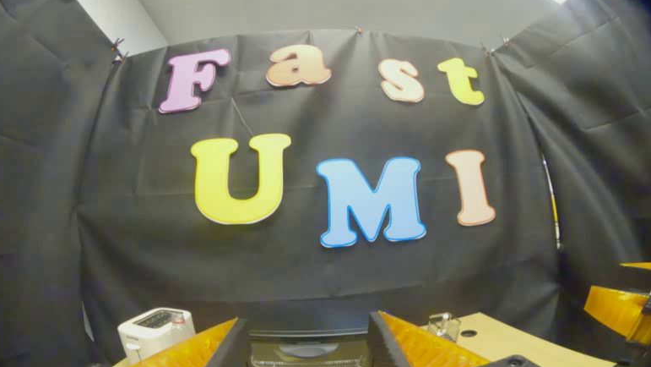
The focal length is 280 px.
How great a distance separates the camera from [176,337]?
46.5 centimetres

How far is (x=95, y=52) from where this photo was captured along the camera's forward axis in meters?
0.803

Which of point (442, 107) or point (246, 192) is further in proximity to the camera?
point (442, 107)

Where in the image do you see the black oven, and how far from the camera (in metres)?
(308, 358), 0.442 metres

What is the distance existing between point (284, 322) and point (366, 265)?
0.350 m

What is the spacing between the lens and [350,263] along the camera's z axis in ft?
2.818

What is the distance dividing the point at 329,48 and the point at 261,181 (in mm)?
754

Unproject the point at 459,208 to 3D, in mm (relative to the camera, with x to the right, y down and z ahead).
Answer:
(519, 101, 946)

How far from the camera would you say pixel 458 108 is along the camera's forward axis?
42.32 inches

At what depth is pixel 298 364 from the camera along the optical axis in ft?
1.485

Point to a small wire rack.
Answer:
[440, 325]

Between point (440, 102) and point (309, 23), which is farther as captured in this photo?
point (309, 23)

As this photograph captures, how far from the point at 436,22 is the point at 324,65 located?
1740 millimetres

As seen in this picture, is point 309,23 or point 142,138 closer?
point 142,138

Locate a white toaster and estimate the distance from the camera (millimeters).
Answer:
(156,330), 454 millimeters

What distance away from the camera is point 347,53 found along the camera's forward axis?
108.6 cm

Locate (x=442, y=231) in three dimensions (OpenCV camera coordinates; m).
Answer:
(0.432, 0.192, 0.916)

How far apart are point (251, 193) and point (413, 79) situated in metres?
0.895

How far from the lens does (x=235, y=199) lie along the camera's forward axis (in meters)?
0.860

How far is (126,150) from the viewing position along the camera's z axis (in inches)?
33.71
